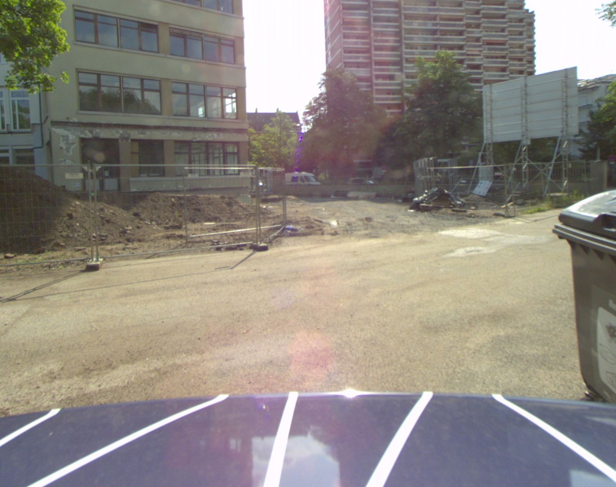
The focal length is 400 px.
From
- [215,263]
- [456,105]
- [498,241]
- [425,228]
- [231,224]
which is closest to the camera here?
[215,263]

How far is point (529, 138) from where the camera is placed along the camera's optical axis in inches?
859

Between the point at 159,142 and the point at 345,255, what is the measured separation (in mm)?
21635

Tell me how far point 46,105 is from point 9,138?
390 cm

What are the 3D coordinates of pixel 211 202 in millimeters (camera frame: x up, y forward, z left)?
(1861, 17496, 4313)

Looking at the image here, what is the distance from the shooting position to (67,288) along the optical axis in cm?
673

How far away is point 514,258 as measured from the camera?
8705 millimetres

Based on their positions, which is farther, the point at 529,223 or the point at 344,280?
the point at 529,223

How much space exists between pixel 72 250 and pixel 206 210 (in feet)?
24.0

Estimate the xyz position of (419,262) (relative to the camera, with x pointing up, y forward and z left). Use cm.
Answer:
(-36, 828, -225)

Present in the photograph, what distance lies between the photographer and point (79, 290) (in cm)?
656

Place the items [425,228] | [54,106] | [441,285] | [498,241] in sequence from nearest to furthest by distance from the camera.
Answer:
[441,285], [498,241], [425,228], [54,106]

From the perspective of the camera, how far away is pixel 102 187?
24.5 metres

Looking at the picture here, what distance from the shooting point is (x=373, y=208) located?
22.9m

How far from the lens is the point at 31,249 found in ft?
31.0

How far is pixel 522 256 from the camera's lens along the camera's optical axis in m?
8.99

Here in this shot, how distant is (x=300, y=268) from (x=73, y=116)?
867 inches

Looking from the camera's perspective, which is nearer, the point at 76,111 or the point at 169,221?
the point at 169,221

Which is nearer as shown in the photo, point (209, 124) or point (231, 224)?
point (231, 224)

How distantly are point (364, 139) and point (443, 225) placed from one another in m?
23.6

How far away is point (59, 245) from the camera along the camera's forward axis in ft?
32.2

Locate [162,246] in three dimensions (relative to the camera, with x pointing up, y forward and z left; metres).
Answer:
(-0.06, 10.64, 3.94)

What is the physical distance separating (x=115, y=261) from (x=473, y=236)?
10.0m
